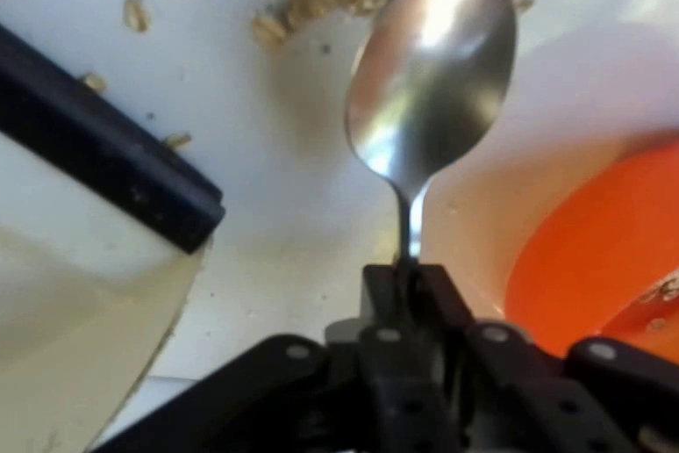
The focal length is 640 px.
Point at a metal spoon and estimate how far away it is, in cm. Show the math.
Position in the image: (434, 62)
Opposite edges: (356, 62), (485, 134)
Size in the image = √((485 - 356)² + (134 - 62)²) = 148 px
Actual size ≈ 3.4 cm
Distance from the camera = focal length · actual size / size in the image = 640 · 3.4 / 148 = 14.7 cm
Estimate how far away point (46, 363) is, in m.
0.175
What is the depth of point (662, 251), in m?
0.151
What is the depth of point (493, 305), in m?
0.219
